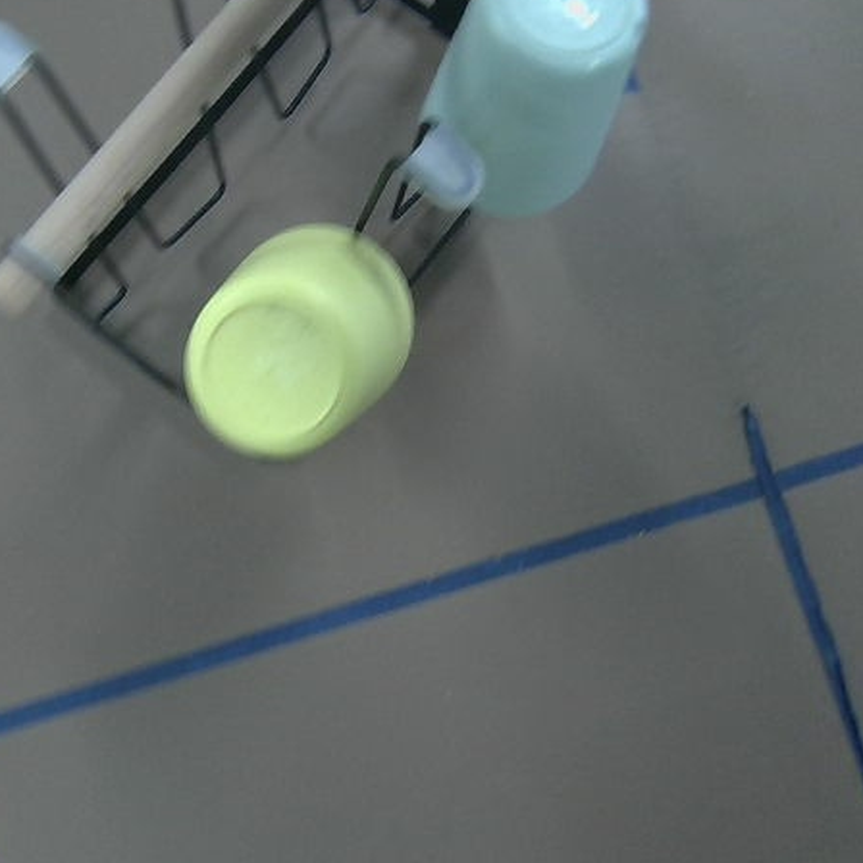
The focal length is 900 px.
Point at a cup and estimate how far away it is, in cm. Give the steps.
Position in the image: (301, 339)
Opposite edges: (232, 275), (365, 408)
Size in the image = sqrt((365 - 232)**2 + (408 - 275)**2) = 188 px
Physical size ~ 6.4 cm
Distance from the camera = focal length * physical size / size in the image = 900 * 6.4 / 188 = 30.6 cm
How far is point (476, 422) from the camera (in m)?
0.433
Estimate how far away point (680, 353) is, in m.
0.438
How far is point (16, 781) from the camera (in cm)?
40.8
